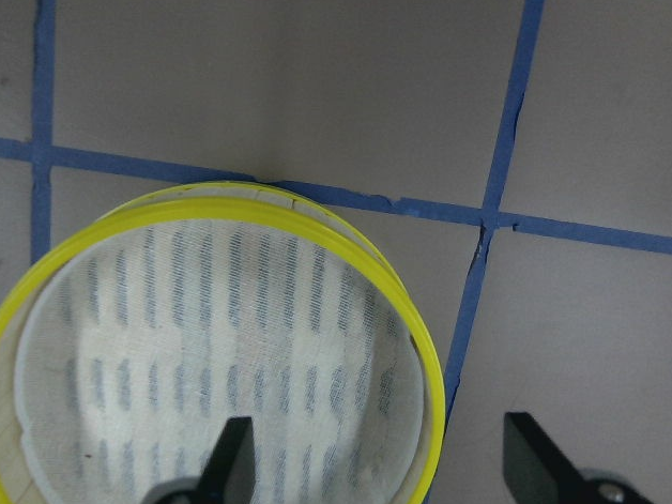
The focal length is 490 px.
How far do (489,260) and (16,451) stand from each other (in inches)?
10.36

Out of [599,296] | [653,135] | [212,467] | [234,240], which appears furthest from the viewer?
[599,296]

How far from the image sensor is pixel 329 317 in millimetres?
258

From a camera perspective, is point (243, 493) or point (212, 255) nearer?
point (243, 493)

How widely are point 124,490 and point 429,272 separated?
21.0cm

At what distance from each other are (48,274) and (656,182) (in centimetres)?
30.9

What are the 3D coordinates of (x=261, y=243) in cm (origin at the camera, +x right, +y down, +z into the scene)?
(-3.7, -0.4, 24.5)

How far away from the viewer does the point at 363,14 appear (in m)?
0.24

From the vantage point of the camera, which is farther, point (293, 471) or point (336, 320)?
point (293, 471)

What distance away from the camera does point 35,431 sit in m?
0.25

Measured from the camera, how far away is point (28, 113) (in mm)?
248

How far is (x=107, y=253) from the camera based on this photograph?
24.1cm

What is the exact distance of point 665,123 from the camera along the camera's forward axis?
0.863 ft

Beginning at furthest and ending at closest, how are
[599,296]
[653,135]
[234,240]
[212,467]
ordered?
[599,296] > [653,135] > [234,240] > [212,467]

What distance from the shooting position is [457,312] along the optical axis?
0.943 ft

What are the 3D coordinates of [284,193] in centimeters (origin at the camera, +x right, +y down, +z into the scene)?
(-2.7, -3.0, 25.4)

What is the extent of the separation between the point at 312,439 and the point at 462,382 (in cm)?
9.6

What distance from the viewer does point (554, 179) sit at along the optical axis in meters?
0.27

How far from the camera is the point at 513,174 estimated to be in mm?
267

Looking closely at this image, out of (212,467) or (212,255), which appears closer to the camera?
(212,467)

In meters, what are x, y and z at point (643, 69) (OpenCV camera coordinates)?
(0.161, -0.096, 0.255)

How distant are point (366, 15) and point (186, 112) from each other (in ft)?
0.34

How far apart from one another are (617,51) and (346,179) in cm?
15.5
